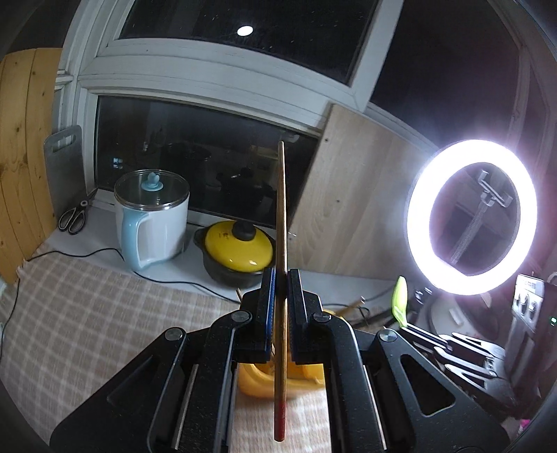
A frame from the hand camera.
hey which is further back, the surface at (398, 211) or the red-tipped chopstick at pixel (281, 244)
the surface at (398, 211)
Is the surface at (140, 284) nearer to the point the photo was taken from than the surface at (364, 255)? (yes/no)
yes
depth of the surface at (186, 233)
about 52.0 cm
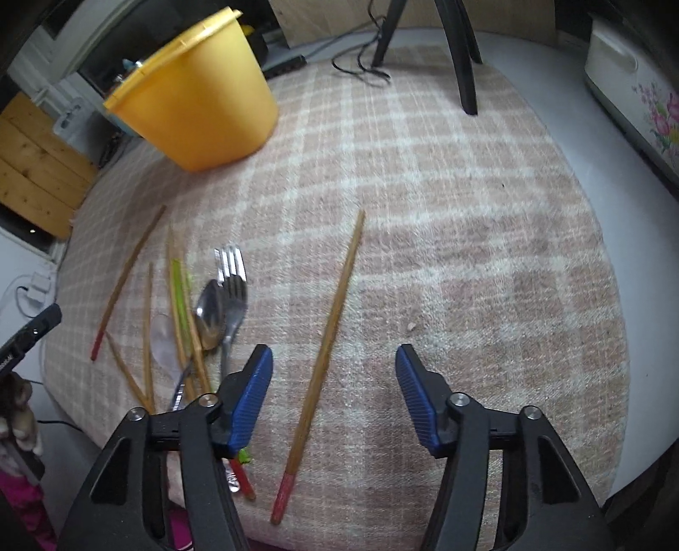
hey which is further back, the fork at pixel (231, 276) or the lone red-ended chopstick at pixel (335, 322)
the fork
Is the steel spoon at pixel (210, 314) nearer to the point the photo was taken from than the surface at (481, 345)? (yes/no)
no
depth of the surface at (183, 126)
about 17.3 cm
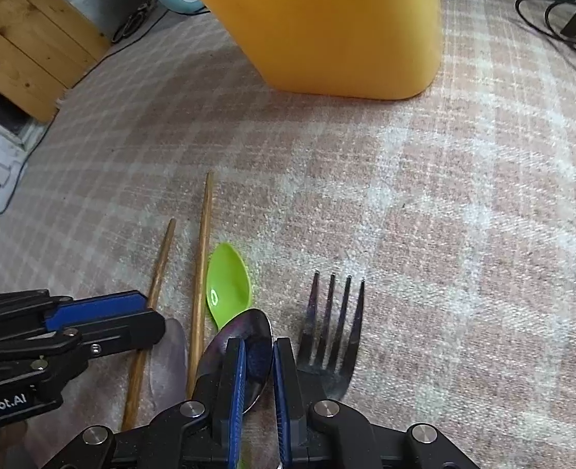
hey which is further back, the surface at (321, 133) or the metal spoon at pixel (246, 329)
the surface at (321, 133)
Is the surface at (141, 115) nearer to the point the photo was taken from than the surface at (253, 133)? (yes/no)
no
depth of the surface at (205, 319)
about 14.7 cm
